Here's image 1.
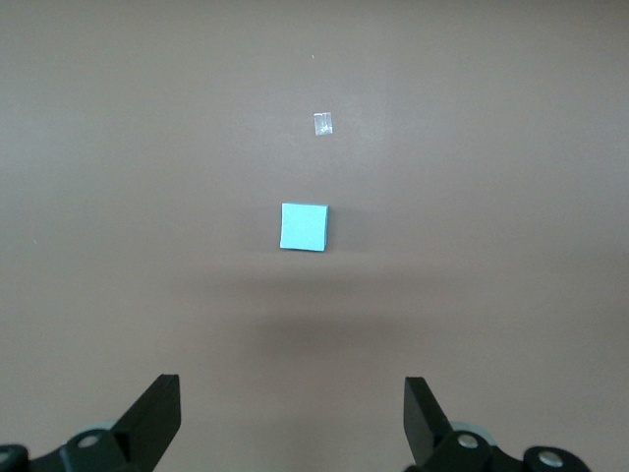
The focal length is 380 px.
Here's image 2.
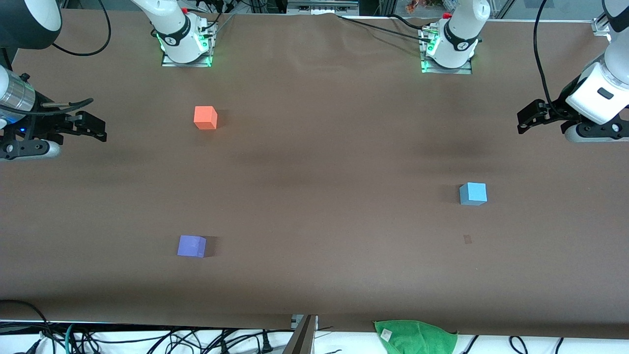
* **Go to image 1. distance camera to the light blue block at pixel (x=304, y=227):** 0.51 meters.
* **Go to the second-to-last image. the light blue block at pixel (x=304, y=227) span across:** 0.06 meters.
